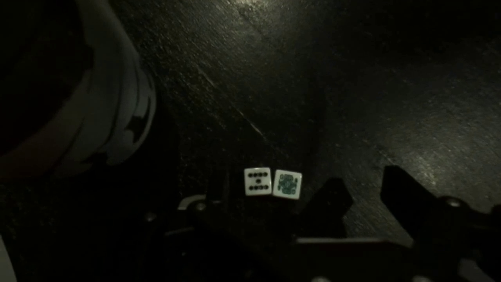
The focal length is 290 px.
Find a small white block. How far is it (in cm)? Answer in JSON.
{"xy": [256, 174], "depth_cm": 17.0}
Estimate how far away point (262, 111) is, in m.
0.194
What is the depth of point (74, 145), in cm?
8.7
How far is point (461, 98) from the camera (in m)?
0.196
